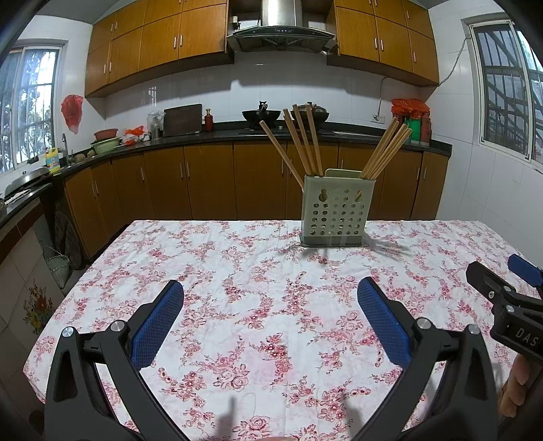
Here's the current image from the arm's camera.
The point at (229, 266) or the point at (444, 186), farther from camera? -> the point at (444, 186)
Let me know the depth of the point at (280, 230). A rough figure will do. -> 0.5 meters
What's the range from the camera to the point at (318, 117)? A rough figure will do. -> 1.5 meters
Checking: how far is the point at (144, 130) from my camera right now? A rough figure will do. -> 1.8 meters
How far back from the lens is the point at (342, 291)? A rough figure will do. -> 0.3 meters
